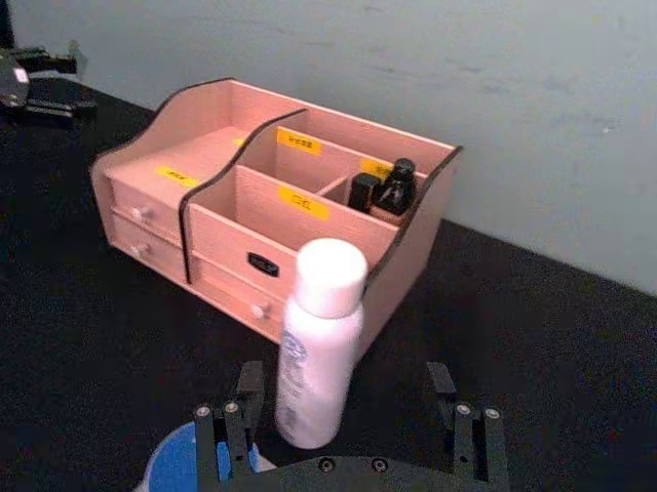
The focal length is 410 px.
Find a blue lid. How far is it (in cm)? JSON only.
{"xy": [181, 467], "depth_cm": 20.3}
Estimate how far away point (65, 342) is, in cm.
31.3
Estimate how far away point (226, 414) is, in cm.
13.4
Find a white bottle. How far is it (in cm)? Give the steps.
Position in the image: (319, 347)
Edges: (281, 338), (358, 349)
Size in pixels = sqrt((358 - 281)^2 + (349 - 338)^2) = 78 px
Physical size: about 4.2 cm
Depth = focal length * physical size / size in pixels = 410 * 4.2 / 78 = 22.1 cm
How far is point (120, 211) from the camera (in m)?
0.384
